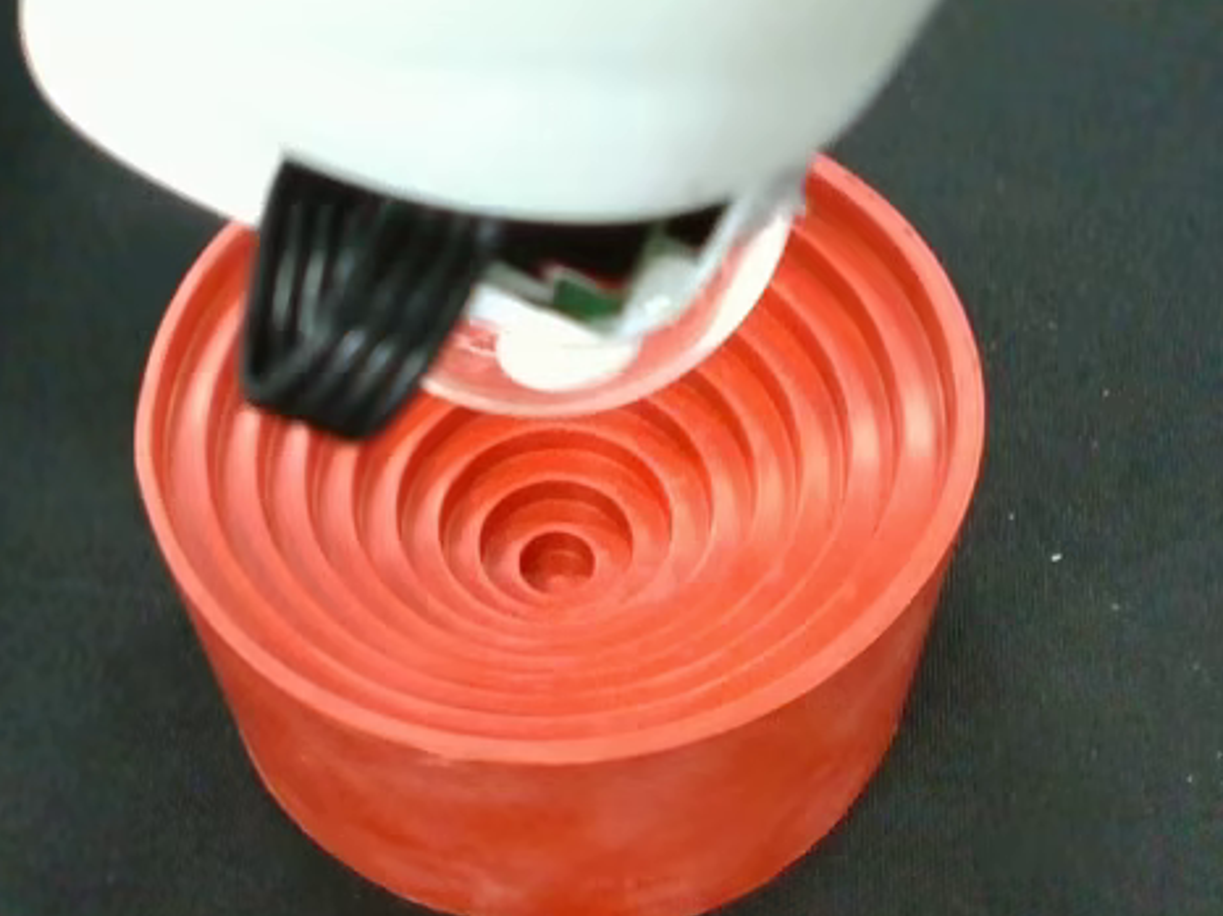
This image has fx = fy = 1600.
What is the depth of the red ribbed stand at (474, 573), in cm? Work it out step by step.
Physical size ≈ 8.0 cm
Edge pixels: (190, 605), (962, 519)
Size in pixels = sqrt((962 - 190)^2 + (605 - 519)^2) = 777 px
Distance = focal length * physical size / size in pixels = 1600 * 8.0 / 777 = 16.5 cm
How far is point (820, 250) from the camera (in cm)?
19.3
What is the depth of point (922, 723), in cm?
20.5
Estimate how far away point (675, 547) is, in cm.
19.8
